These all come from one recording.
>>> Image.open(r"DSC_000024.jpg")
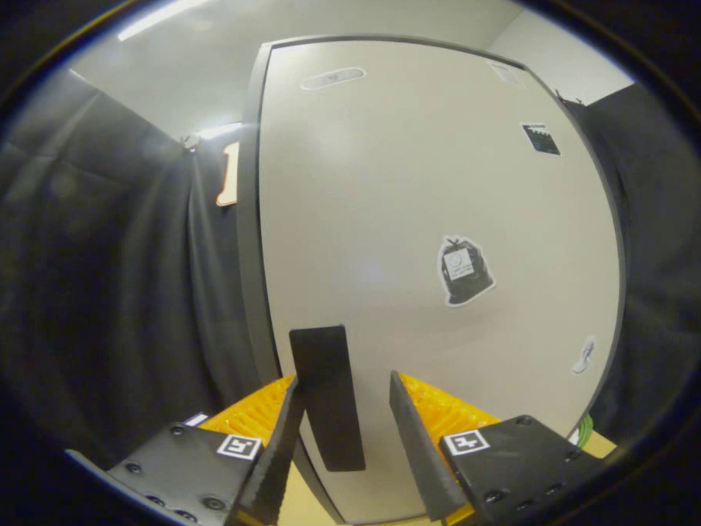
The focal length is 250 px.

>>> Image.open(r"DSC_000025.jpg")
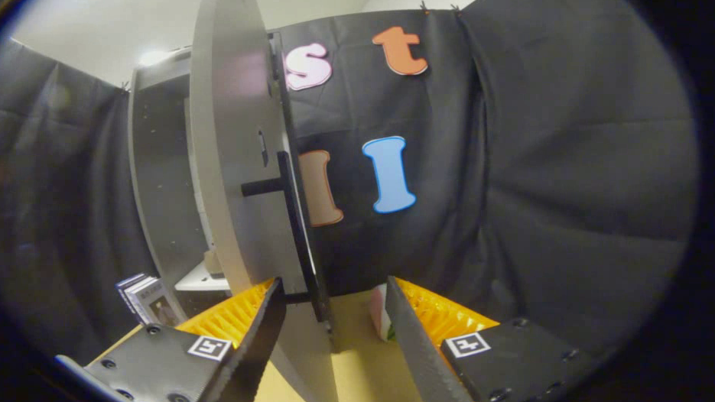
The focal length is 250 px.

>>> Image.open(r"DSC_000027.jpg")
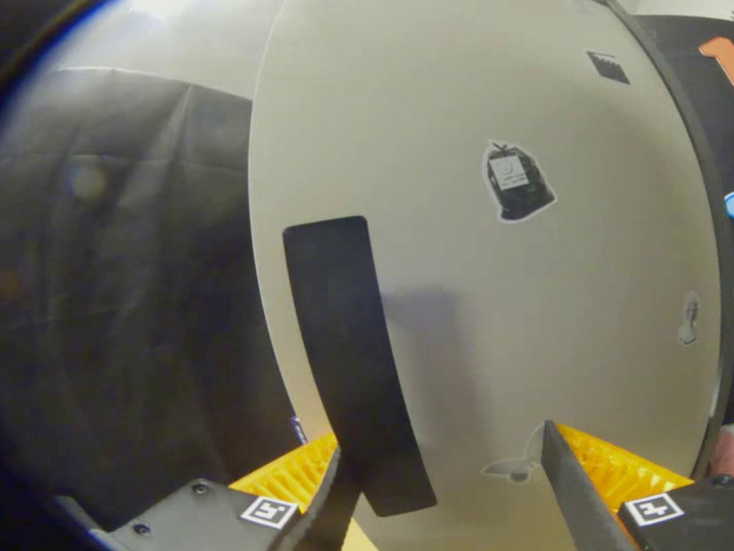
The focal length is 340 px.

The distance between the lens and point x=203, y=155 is 0.871m.
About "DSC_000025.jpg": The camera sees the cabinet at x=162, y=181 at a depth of 0.499m.
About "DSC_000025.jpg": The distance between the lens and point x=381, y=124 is 0.892m.
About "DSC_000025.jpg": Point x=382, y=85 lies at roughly 0.861m from the camera.
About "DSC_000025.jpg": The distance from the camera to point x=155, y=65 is 0.373m.
